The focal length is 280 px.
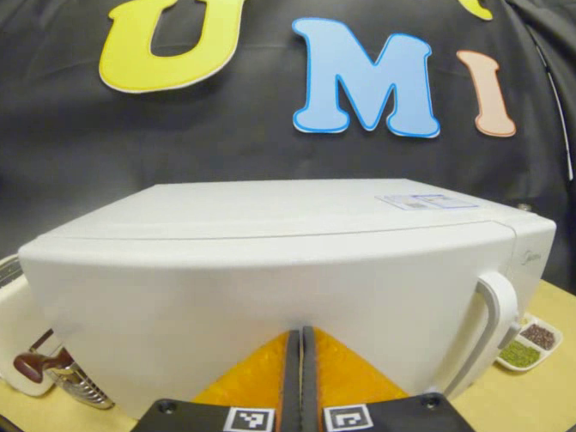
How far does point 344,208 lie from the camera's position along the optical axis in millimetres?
223

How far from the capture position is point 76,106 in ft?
1.242

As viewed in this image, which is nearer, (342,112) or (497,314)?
(497,314)

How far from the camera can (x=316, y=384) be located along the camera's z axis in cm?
9.0

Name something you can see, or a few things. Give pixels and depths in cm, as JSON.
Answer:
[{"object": "white microwave", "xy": [274, 272], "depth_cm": 13.1}]

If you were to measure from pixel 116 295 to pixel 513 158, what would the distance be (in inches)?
37.34

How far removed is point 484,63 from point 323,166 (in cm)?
69.7

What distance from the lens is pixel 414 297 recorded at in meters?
0.147

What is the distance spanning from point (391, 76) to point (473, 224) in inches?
20.56

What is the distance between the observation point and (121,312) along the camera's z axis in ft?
0.423

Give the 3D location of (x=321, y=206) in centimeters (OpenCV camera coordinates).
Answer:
(2.8, -0.9, 23.2)

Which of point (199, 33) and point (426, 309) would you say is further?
point (199, 33)

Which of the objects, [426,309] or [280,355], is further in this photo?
[426,309]

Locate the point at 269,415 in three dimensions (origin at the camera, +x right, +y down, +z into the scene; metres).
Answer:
(-0.007, 0.074, 0.067)

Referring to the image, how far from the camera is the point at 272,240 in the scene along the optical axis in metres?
0.150

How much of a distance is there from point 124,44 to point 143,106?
187mm

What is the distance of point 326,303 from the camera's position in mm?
140

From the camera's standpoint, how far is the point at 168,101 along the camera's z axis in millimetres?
431
